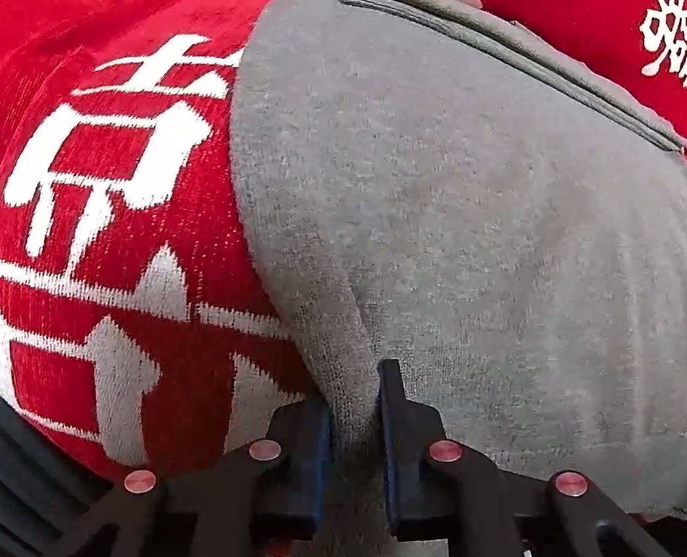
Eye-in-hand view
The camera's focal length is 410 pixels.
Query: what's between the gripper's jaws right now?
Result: the gripper has a fold of grey knit fabric between its jaws.
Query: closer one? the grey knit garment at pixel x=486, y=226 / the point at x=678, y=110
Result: The grey knit garment at pixel x=486, y=226.
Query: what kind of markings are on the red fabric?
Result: white chinese-style characters
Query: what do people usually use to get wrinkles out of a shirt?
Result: an iron
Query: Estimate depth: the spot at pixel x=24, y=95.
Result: 130 mm.
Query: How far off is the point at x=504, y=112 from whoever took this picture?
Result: 193 mm.
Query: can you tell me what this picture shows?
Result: a black gripper is at a fold of grey knit cloth that lies over red fabric with white characters on it.
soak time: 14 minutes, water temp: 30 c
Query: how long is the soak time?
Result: 14 minutes
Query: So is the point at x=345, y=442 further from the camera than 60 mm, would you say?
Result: Yes.
